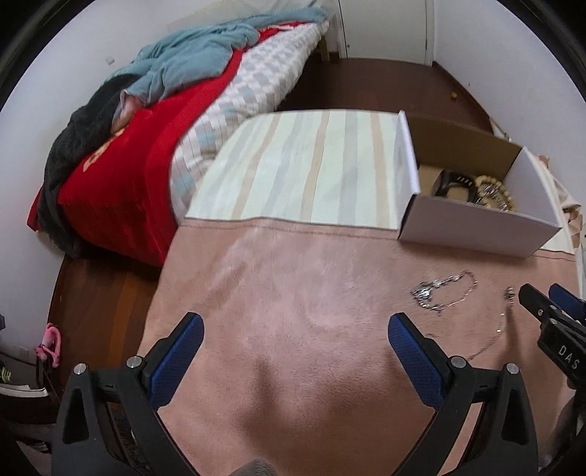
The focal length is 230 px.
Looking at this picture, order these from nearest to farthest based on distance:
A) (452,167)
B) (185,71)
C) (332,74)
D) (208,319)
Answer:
(208,319) < (452,167) < (185,71) < (332,74)

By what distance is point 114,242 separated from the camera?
19.13 inches

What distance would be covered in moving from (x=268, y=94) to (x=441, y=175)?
41.2 centimetres

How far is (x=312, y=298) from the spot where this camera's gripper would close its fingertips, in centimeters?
6.2

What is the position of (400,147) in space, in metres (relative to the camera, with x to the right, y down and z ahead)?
(0.107, -0.103, 0.193)

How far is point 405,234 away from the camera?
0.614 ft

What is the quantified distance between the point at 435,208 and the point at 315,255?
4.49 inches

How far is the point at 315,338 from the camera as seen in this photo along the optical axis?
0.174 metres

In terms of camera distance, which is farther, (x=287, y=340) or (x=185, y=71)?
(x=185, y=71)

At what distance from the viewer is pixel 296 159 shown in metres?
0.272

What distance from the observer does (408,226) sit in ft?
0.569

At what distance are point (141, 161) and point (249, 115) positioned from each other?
223 mm

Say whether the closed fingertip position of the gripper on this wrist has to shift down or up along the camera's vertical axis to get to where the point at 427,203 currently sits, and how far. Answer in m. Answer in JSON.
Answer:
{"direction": "up", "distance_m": 0.068}

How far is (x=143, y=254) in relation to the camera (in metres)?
0.460

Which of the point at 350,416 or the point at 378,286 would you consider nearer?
the point at 350,416

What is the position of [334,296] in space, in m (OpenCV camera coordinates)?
(0.034, 0.041, 0.188)

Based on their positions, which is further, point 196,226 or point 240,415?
point 196,226

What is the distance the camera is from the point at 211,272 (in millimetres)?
220

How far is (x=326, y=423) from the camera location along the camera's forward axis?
0.457 ft

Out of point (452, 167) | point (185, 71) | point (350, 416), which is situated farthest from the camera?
point (185, 71)

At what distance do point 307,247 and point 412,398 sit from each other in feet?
0.554

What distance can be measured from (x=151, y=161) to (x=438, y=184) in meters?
0.384

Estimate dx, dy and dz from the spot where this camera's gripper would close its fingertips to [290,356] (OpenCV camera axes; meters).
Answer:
(-0.004, 0.055, 0.040)

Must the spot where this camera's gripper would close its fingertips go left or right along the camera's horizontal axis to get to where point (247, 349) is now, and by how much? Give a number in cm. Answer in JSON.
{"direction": "left", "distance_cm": 4.2}

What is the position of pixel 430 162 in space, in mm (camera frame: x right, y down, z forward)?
(167, -106, 226)

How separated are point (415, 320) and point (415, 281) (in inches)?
1.40

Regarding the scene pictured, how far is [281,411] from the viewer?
0.149 m
